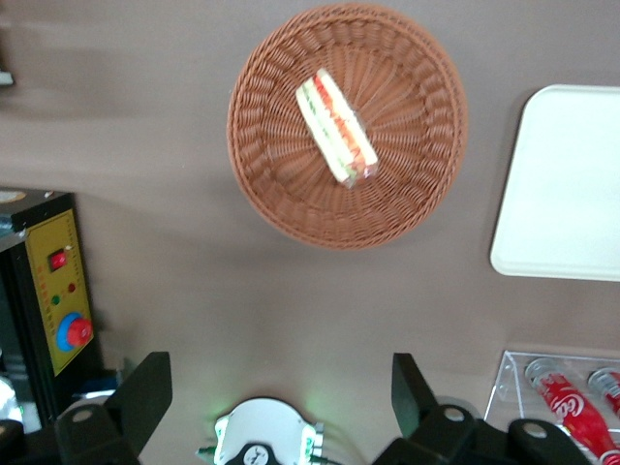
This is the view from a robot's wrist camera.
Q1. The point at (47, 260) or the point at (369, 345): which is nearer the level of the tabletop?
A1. the point at (369, 345)

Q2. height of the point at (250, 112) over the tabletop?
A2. 35 mm

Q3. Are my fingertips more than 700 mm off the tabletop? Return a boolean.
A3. false

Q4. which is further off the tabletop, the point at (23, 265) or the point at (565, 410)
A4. the point at (23, 265)

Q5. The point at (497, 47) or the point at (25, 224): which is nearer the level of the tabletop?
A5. the point at (497, 47)

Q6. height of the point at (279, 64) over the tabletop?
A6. 31 mm

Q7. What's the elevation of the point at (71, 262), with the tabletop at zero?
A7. 38 mm

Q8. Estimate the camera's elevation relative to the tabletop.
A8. 530 mm

